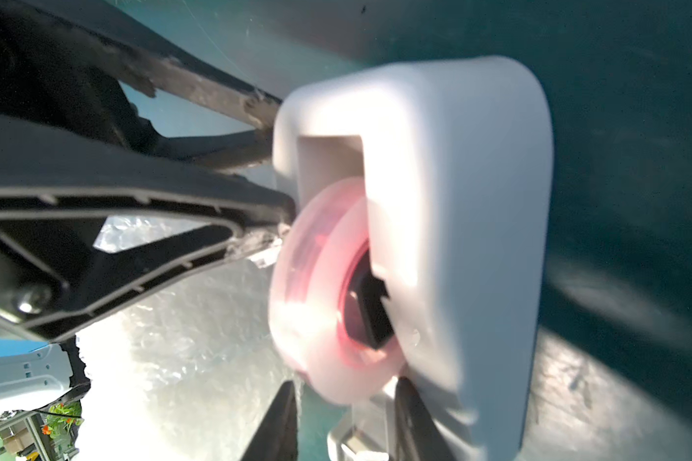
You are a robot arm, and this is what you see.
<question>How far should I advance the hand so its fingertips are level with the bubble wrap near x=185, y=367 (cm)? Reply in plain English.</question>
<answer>Projected onto the approach axis, the distance from the fingertips to the bubble wrap near x=185, y=367 comes to 3.5 cm.</answer>
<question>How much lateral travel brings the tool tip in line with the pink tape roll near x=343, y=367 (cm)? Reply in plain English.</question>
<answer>Seen from the wrist camera, the pink tape roll is offset from the fingertips by 0.1 cm right.</answer>
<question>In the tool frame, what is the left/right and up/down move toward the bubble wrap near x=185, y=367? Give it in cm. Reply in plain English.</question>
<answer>In gripper coordinates, pointing the fingers straight at the bubble wrap near x=185, y=367 calls for a shift of 6.3 cm left and 2.3 cm down.</answer>
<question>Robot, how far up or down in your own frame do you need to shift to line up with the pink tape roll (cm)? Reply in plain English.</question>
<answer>On the wrist cam picture, the pink tape roll is away from where the fingers aim, vertically, by 2.5 cm up.</answer>
